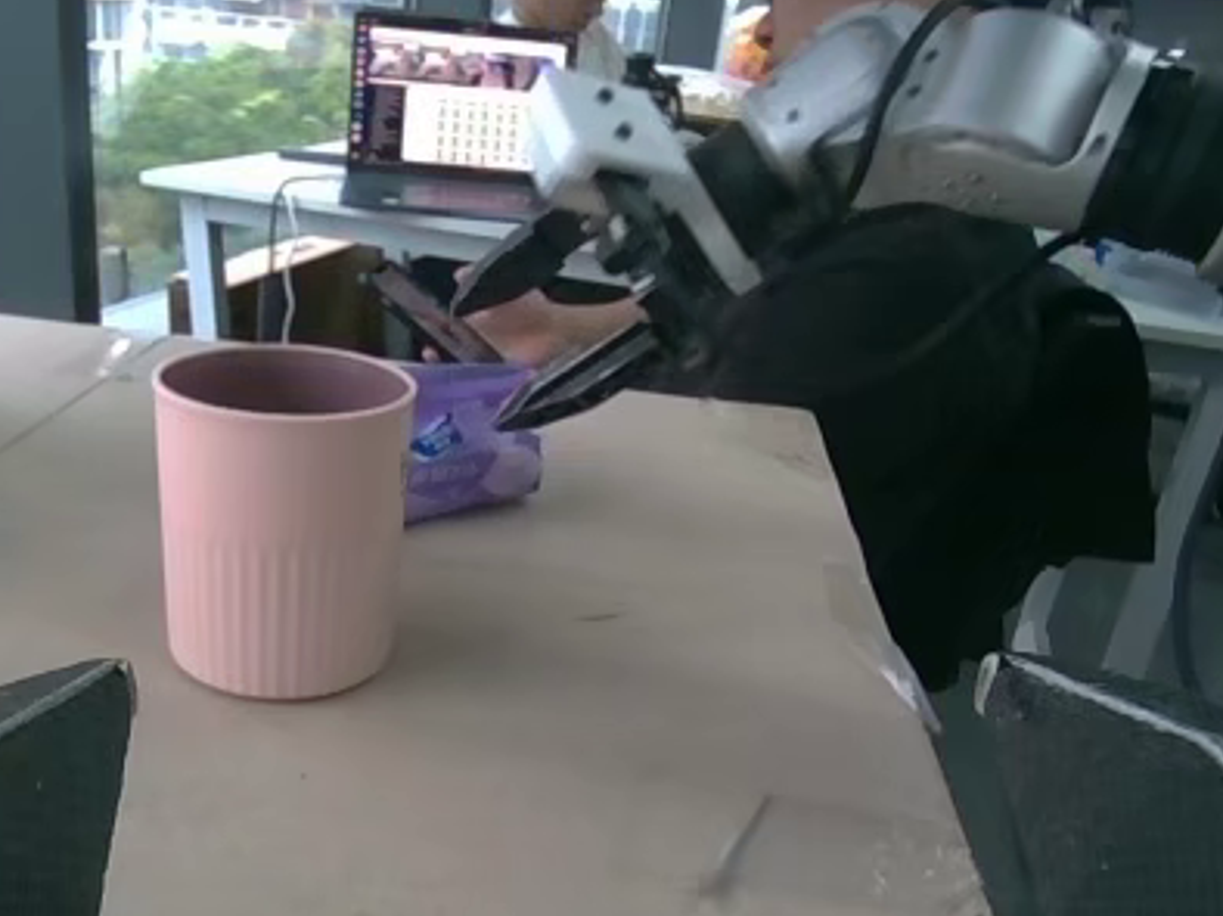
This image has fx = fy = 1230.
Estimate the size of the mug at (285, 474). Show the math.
True size ≈ 12.2 cm
Edge pixels: (285, 346), (285, 700)
Size in pixels = 700 - 346 = 354 px
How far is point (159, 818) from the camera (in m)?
0.336
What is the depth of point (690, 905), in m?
0.323
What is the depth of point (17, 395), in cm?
65.1
